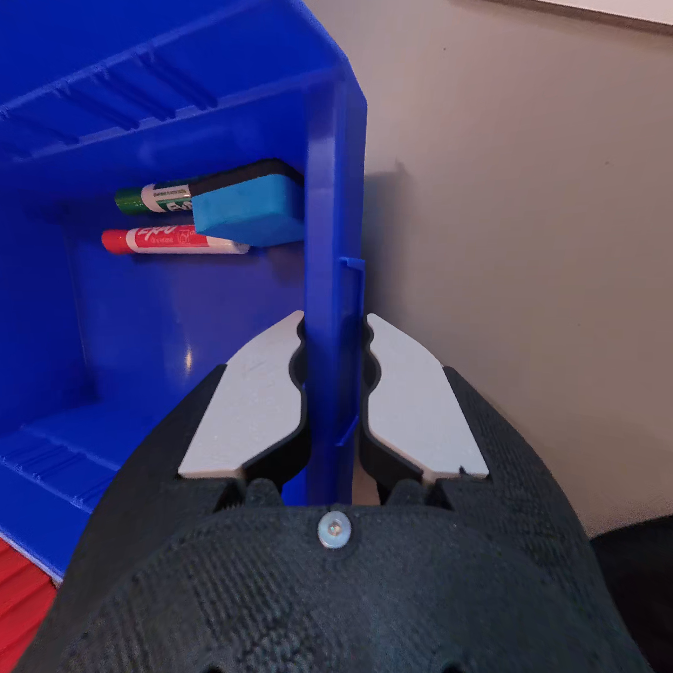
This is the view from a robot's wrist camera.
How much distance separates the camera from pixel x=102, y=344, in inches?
10.0 inches.
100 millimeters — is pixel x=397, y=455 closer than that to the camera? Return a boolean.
True
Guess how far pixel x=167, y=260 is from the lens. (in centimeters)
20.3 centimeters.
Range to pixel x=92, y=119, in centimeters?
12.7 centimeters.
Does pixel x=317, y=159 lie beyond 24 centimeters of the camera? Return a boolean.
False
